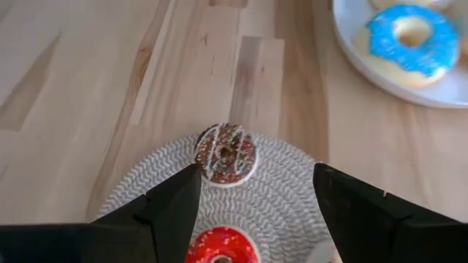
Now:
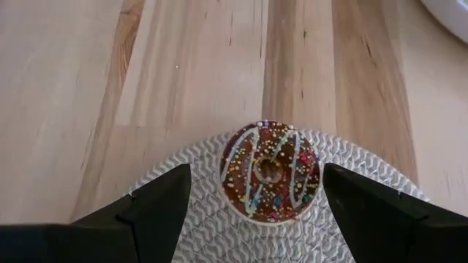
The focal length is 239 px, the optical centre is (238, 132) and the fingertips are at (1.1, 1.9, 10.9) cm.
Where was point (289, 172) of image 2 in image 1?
[235, 153]
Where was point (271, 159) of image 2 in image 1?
[227, 147]
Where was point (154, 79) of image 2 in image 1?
[158, 95]
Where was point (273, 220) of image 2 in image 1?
[223, 182]
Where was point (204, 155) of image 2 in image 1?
[186, 145]
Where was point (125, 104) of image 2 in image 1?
[136, 111]
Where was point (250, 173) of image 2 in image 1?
[212, 153]
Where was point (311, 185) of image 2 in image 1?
[249, 162]
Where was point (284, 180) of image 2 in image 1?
[233, 158]
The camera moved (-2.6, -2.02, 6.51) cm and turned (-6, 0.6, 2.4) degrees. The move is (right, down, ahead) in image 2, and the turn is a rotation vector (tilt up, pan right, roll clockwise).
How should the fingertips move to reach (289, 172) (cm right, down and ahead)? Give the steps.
Match in image 1: (235, 153)
Lens distortion: small
With the camera's turn undone = (235, 153) rotated by (6, -0.6, -2.4) degrees = (233, 128)
Disparity in x = 233 - 289 = -56 px
Pixels from centre = 233 - 238 = -5 px
Depth = (focal length * move right - pixels from centre * move ahead) / disparity = (239 * (-2.6) - (-5) * 6.51) / (-56) = (-621.4 - (-32.55)) / (-56) = -588.85 / (-56) = 10.5 cm
Right of the camera = (x - centre x) * depth / focal length = (289 - 238) * 10.5 / 239 = 2.2 cm
Down from the camera = (y - centre y) * depth / focal length = (172 - 132) * 10.5 / 239 = 1.8 cm
Offset = (right, down, depth) - fingertips = (2.2, 1.8, 10.5) - (1.1, 1.9, 10.9) = (1.1, -0.1, -0.4) cm
Between the fingers? yes
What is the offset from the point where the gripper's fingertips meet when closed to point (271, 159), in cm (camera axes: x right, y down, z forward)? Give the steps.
Match in image 1: (227, 147)
Lens distortion: small
With the camera's turn undone = (227, 147) rotated by (6, -0.6, -2.4) degrees = (225, 122)
Disparity in x = 225 - 271 = -46 px
Pixels from centre = 225 - 238 = -13 px
Depth = (focal length * move right - pixels from centre * move ahead) / disparity = (239 * (-2.6) - (-13) * 6.51) / (-46) = (-621.4 - (-84.63)) / (-46) = -536.77 / (-46) = 11.7 cm
Right of the camera = (x - centre x) * depth / focal length = (271 - 238) * 11.7 / 239 = 1.6 cm
Down from the camera = (y - centre y) * depth / focal length = (159 - 132) * 11.7 / 239 = 1.3 cm
Offset = (right, down, depth) - fingertips = (1.6, 1.3, 11.7) - (1.1, 1.9, 10.9) = (0.5, -0.6, 0.8) cm
Between the fingers? maybe
